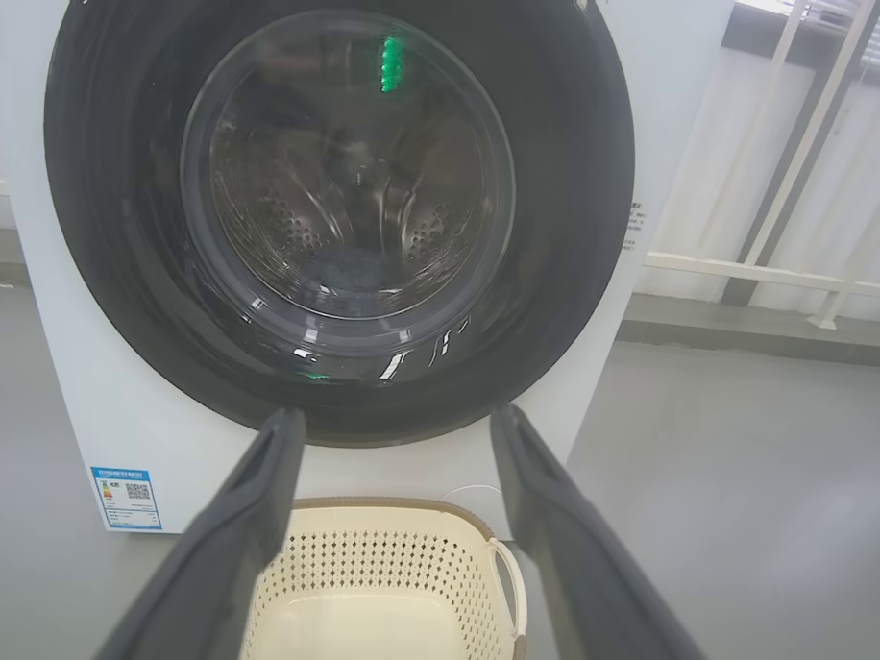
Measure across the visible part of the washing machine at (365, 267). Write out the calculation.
True size ≈ 56.2 cm
Endpoints: (28, 267), (638, 267)
Size in pixels = 638 - 28 = 610 px
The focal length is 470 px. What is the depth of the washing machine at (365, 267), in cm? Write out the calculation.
Depth = focal length · true size / size in pixels = 470 · 56.2 / 610 = 43.3 cm
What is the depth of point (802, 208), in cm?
133.2
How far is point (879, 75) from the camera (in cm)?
115.5
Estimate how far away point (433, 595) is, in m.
0.571
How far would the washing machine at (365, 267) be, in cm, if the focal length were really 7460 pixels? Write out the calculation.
Depth = focal length · true size / size in pixels = 7460 · 56.2 / 610 = 687.3 cm
